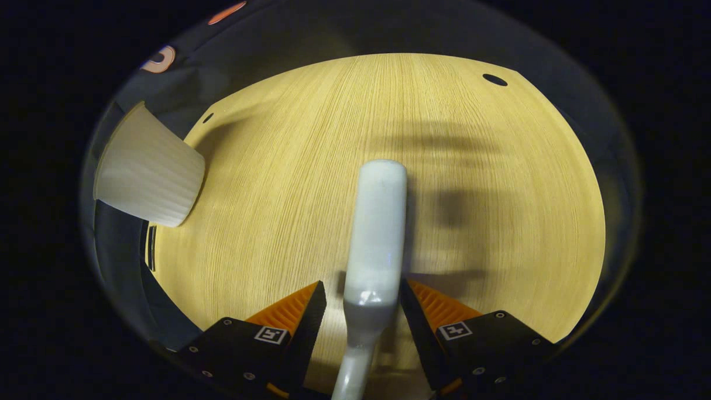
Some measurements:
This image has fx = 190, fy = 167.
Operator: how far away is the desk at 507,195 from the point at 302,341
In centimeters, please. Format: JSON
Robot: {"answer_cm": 20.8}
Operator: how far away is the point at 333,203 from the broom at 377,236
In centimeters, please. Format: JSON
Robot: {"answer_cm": 7.3}
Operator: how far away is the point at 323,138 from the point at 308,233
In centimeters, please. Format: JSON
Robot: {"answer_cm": 12.6}
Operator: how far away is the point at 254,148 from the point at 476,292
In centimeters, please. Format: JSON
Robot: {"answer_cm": 32.8}
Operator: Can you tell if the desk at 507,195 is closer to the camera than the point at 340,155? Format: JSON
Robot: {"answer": true}
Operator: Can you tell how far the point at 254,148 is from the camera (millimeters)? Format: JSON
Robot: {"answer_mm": 239}
